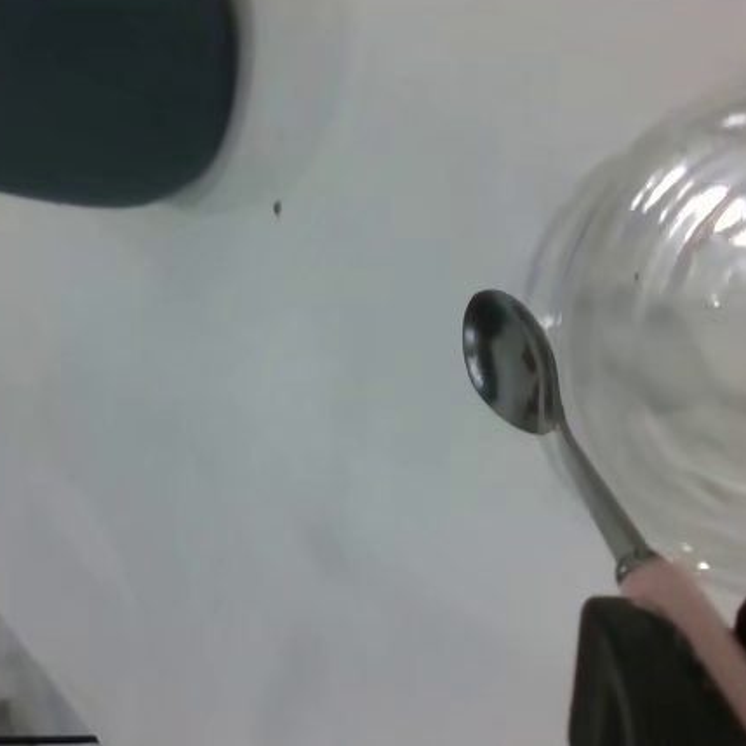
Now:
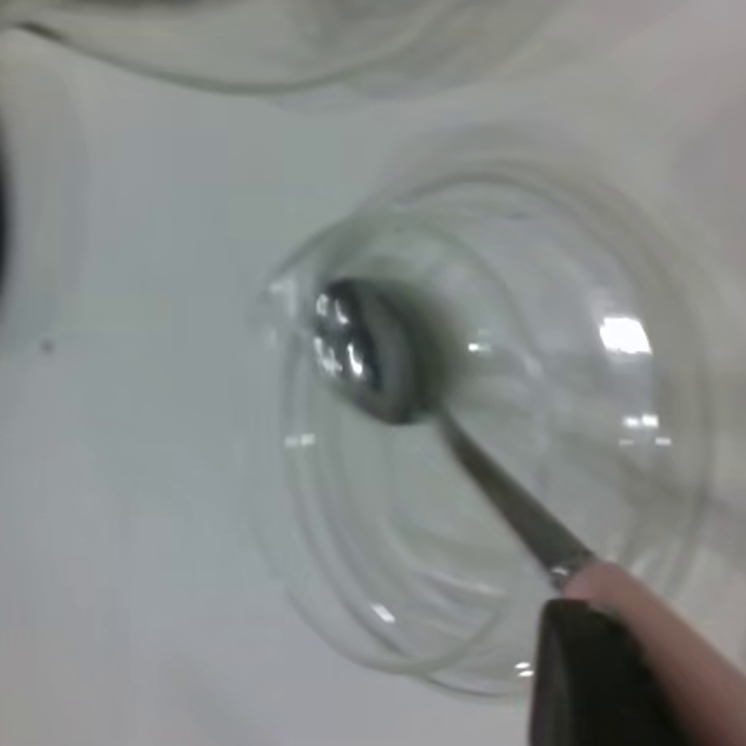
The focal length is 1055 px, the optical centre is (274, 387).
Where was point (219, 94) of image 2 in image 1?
out of view
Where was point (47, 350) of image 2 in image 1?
[275, 209]
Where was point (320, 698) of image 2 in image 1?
[574, 587]
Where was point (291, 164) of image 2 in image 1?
[627, 45]
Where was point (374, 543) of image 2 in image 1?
[671, 446]
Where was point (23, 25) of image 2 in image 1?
out of view
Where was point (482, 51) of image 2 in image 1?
out of view
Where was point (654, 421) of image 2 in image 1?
out of view
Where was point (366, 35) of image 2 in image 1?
out of view
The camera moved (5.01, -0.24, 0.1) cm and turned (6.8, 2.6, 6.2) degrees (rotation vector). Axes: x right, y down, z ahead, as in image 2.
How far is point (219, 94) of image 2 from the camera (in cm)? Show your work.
Same point in image 1: out of view, so can't triangulate
Depth ≈ 23.9 cm
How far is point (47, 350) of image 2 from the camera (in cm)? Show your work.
Same point in image 1: (275, 209)
Lens distortion: small
Without the rotation = (275, 209) rotated by (-6.8, -2.6, -6.2) degrees = (215, 339)
Parallax in x = 215 − 47 = 168 px
Pixels from centre = 215 − 274 = -59 px
Depth = (focal length × move right − pixels from centre × move ahead) ÷ parallax = (1055 × 5.01 − (-59) × 0.1) ÷ 168 = (5285.55 − (-5.9)) ÷ 168 = 5291.45 ÷ 168 = 31.5 cm
